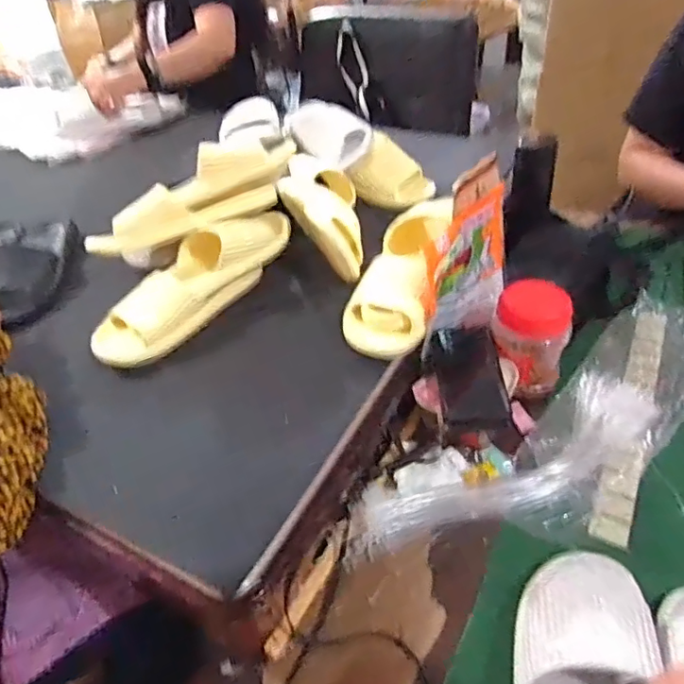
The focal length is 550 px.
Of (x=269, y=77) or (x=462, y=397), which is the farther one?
(x=269, y=77)

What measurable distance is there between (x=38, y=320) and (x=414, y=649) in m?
0.632

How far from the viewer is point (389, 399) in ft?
2.122

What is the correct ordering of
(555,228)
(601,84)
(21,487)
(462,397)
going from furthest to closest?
(601,84) > (555,228) > (462,397) > (21,487)

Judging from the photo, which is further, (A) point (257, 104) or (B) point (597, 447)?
(A) point (257, 104)

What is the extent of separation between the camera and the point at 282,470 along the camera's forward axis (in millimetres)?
582

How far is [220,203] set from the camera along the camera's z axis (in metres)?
0.765

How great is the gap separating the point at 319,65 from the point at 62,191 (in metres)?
0.816

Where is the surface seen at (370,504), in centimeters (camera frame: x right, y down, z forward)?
(3.3, 18.3, 62.2)

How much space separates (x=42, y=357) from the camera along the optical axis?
0.704 metres

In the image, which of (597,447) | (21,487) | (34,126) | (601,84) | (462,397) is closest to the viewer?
(21,487)

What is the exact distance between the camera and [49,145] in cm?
121.4

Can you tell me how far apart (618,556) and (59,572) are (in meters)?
0.696

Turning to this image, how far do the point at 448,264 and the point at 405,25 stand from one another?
89.6cm

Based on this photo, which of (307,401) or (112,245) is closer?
(307,401)

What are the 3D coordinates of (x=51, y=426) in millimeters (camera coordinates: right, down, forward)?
(-327, 95, 619)

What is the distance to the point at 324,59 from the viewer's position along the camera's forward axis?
1489mm

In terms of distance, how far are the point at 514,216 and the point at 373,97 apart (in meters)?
0.644

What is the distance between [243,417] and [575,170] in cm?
206.8

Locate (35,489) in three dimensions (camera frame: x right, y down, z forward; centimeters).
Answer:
(-31.1, 15.0, 55.7)

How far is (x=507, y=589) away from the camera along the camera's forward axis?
0.545 m

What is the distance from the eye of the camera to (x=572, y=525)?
579mm

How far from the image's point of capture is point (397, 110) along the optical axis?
138.3 centimetres
